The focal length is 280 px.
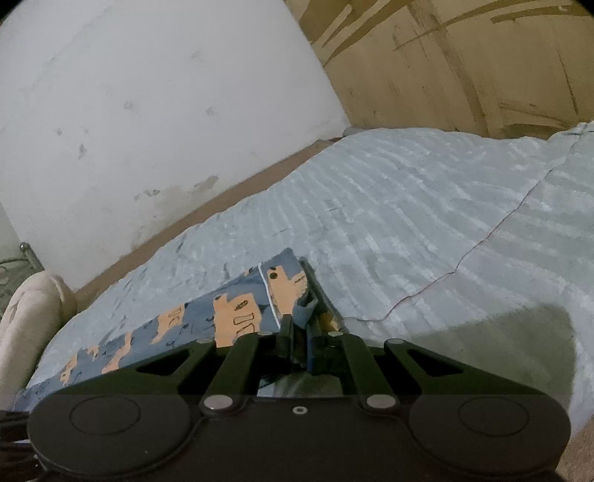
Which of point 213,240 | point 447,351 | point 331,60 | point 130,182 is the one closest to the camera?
point 447,351

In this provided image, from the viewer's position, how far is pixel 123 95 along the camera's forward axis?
1.093m

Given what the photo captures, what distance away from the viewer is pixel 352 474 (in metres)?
0.035

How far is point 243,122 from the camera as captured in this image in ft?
4.196

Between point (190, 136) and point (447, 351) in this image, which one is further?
point (190, 136)

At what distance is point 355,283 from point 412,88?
688 mm

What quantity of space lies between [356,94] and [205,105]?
2.469 feet

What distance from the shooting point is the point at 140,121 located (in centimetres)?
118.0

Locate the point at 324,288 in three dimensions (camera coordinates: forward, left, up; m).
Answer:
(0.212, -0.018, -0.025)

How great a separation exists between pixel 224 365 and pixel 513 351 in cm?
12.6

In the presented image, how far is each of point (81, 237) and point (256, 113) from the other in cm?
134.6

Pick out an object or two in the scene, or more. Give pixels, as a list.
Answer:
- cream pillow (25, 326)

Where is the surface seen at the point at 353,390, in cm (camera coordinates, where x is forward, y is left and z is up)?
(6.6, -1.4, -3.5)

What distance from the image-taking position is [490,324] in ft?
0.377

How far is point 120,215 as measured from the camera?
138.2 centimetres

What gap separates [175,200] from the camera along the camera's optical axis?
140.1cm

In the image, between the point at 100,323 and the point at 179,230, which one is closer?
the point at 100,323

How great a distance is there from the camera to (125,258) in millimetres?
1389
